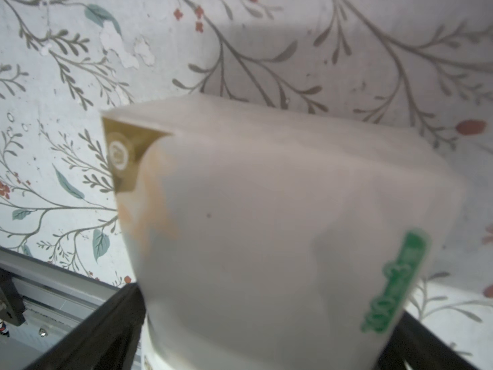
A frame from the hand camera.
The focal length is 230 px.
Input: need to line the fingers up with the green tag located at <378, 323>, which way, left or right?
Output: Right!
